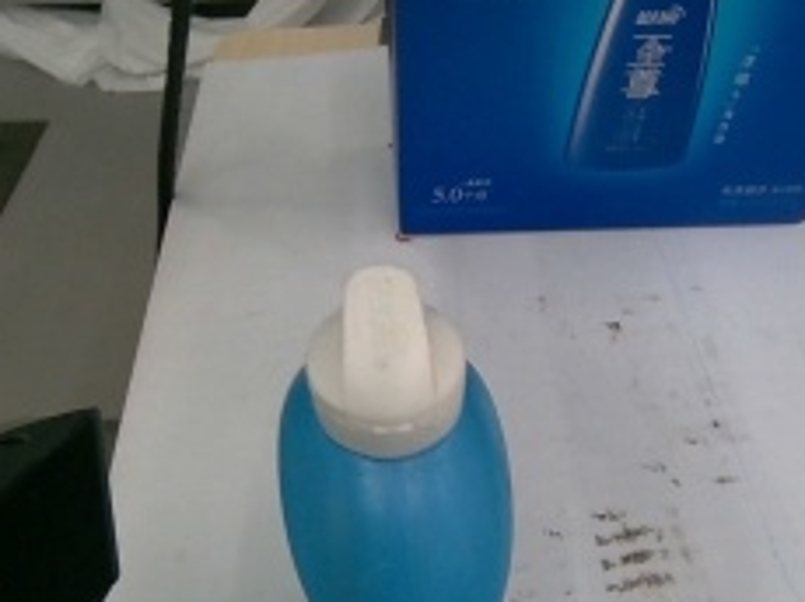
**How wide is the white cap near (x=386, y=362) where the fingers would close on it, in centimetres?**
3.1 centimetres or so.

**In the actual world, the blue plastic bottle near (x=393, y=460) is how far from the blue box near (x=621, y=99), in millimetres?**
I'd say 307 millimetres.

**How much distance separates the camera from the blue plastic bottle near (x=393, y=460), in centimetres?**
Estimated at 15.7 centimetres.

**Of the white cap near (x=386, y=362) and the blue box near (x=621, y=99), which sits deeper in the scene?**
The blue box, by depth.

